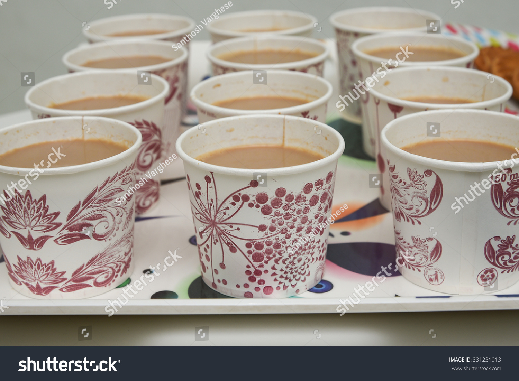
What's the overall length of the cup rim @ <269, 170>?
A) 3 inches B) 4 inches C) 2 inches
A
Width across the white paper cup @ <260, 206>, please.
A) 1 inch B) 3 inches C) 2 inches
B
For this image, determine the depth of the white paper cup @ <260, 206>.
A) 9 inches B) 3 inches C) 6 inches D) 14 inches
D
